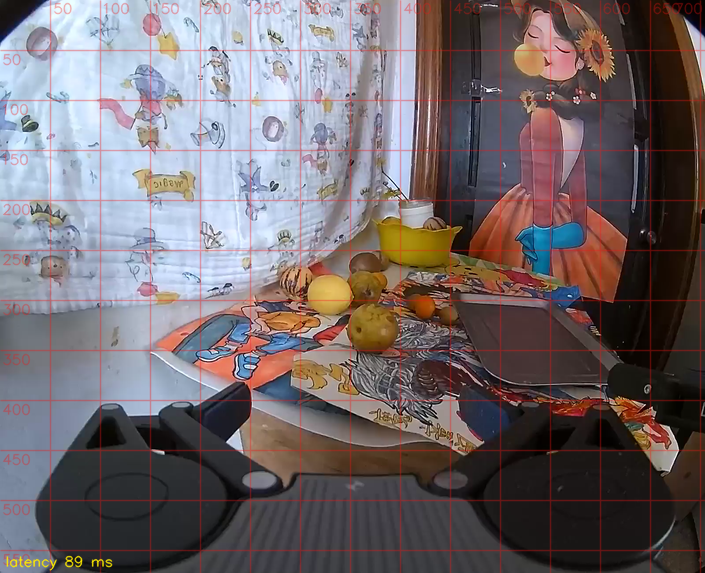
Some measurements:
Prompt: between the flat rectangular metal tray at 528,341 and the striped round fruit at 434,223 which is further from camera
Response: The striped round fruit

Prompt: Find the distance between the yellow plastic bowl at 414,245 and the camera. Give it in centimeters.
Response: 70.4 cm

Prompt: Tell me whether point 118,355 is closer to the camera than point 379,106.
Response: Yes

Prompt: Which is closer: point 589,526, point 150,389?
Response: Point 589,526

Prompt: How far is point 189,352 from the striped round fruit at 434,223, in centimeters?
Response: 55.9 cm

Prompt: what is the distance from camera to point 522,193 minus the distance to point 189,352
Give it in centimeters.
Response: 63.8 cm

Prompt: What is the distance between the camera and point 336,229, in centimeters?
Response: 61.3 cm

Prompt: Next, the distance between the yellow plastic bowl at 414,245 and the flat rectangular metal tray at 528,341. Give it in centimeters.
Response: 37.2 cm

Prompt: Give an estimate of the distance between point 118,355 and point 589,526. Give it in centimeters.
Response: 36.0 cm

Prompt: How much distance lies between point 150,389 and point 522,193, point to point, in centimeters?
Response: 110.6 cm

